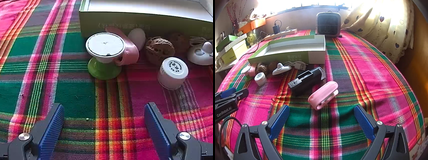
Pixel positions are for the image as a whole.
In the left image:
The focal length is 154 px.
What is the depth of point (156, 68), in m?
0.153
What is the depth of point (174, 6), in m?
0.248
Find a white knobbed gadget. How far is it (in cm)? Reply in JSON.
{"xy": [205, 53], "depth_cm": 14.1}
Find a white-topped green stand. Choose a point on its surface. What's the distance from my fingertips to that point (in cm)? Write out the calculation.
Where the fingertips would meet: at (104, 106), depth ≈ 13.1 cm
White-topped green stand: at (104, 56), depth ≈ 12.0 cm
Forward = object depth - fingertip depth = 12.0 - 13.1 = -1.1 cm
Right of the fingertips ≈ 0.1 cm
Down from the fingertips ≈ -4.2 cm
Total distance = sqrt(forward^2 + right^2 + down^2) = sqrt((-1.1)^2 + 0.1^2 + (-4.2)^2) = 4.3 cm
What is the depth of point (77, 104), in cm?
12.8
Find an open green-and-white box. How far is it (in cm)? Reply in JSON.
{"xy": [154, 21], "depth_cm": 16.1}
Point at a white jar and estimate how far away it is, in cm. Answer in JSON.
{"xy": [172, 72], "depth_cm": 12.6}
